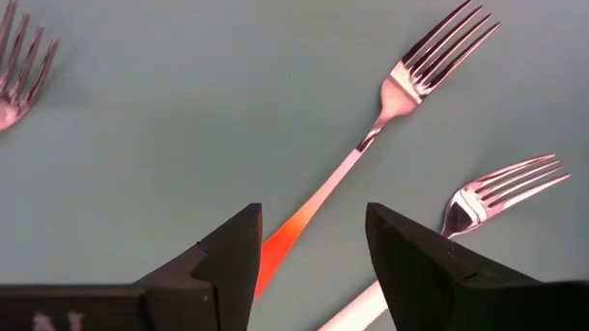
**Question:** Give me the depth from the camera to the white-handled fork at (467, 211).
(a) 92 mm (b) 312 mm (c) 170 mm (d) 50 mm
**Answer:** c

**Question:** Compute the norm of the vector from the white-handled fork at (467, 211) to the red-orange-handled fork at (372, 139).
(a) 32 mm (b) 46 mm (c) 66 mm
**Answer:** c

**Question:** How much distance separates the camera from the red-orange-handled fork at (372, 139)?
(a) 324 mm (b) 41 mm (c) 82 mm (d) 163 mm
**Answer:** d

